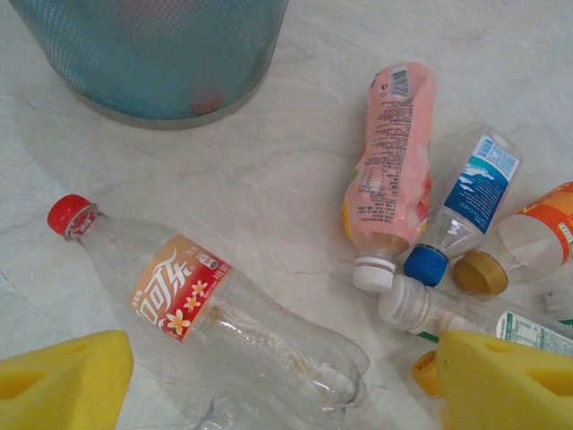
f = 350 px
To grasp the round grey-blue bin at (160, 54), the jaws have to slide left.
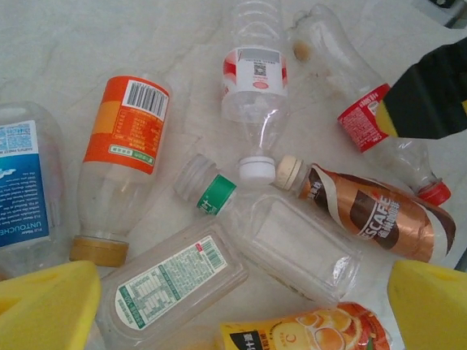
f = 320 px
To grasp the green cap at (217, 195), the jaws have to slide left.
